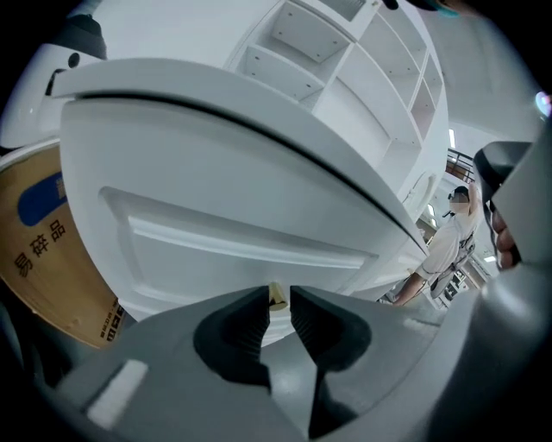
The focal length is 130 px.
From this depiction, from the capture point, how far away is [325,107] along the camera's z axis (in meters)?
0.482

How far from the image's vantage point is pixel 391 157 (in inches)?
24.94

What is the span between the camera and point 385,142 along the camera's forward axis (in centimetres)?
62.9

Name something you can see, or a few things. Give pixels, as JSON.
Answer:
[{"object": "small cream knob", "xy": [277, 295]}]

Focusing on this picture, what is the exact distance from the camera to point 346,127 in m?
0.552

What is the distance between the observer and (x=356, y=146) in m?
0.620

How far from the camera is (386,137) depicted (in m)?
0.614
